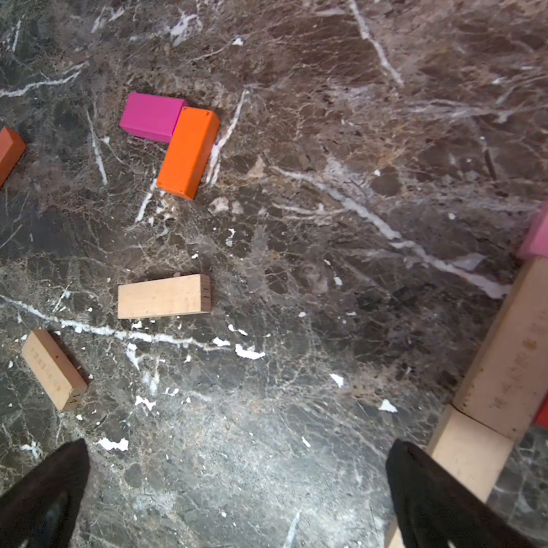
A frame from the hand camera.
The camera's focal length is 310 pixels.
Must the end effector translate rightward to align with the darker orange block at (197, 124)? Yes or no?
no
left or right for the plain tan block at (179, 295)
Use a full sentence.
Measured against the claw, the plain tan block at (179, 295) lies left.
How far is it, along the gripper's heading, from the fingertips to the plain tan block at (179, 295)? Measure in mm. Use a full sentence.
Moving straight along its axis, the tool tip reaches the level of the plain tan block at (179, 295) after 128 mm.
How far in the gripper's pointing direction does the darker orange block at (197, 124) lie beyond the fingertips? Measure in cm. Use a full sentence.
The approach-axis offset between the TCP and the darker orange block at (197, 124) is 19.0 cm.
